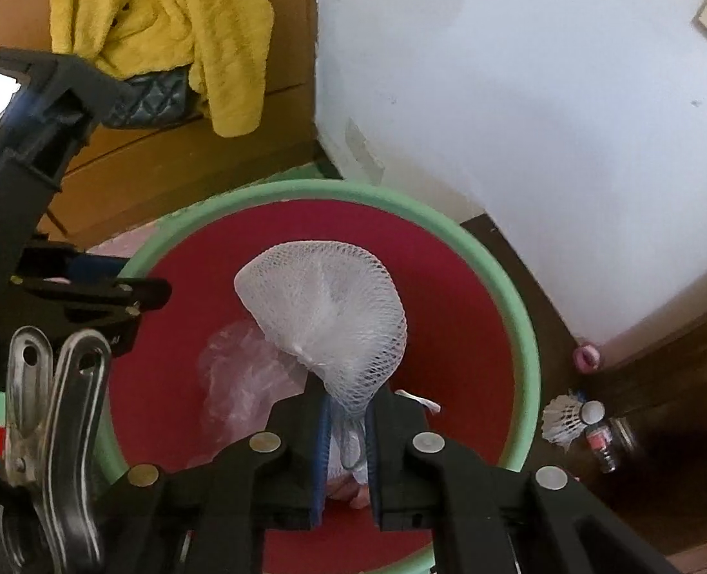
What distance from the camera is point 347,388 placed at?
0.332 ft

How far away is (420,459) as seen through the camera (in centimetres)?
7.5

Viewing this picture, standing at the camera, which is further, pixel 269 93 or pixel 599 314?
pixel 269 93

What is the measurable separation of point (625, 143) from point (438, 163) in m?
0.36

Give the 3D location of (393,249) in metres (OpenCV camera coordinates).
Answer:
(0.027, -0.025, 0.268)

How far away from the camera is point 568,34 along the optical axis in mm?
295

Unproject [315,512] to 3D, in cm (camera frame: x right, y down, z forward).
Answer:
(-0.7, 4.4, 6.8)

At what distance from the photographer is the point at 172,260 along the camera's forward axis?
0.22m

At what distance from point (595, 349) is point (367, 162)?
2.152 ft

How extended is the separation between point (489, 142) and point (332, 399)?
494 millimetres

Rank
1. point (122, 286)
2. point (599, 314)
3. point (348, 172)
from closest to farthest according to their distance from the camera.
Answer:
point (122, 286) → point (599, 314) → point (348, 172)

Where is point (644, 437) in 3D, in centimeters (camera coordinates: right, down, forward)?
(36.4, 19.6, 37.4)

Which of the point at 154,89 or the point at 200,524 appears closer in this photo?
the point at 200,524

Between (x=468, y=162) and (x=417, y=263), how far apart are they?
36.4 centimetres

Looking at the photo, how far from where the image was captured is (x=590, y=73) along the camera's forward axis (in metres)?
0.30

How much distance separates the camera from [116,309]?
14.4 centimetres

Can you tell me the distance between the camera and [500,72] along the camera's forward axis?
1.355 ft

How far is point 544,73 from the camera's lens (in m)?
0.35

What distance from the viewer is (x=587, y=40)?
0.28m

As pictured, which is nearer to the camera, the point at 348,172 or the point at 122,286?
the point at 122,286

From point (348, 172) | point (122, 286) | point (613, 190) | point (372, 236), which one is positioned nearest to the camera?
point (122, 286)

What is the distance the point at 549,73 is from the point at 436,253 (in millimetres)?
278

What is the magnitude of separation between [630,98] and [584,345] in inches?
12.53
